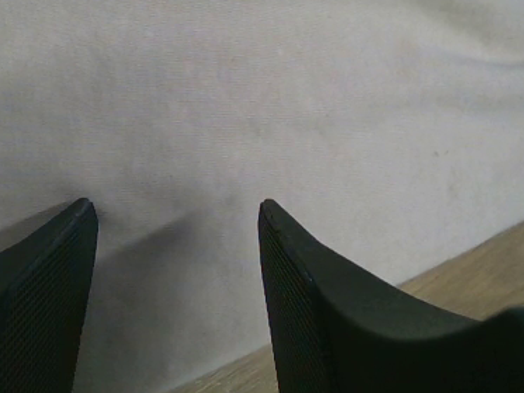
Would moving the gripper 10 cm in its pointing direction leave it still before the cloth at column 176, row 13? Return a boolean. false
